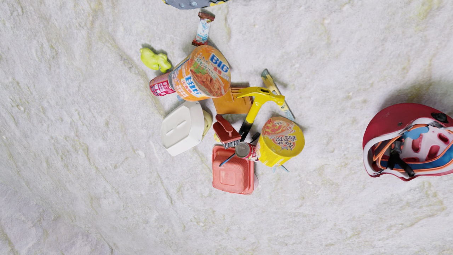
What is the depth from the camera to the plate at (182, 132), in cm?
110.1
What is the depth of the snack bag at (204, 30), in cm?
88.6
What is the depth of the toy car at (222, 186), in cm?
127.8
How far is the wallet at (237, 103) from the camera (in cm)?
101.3
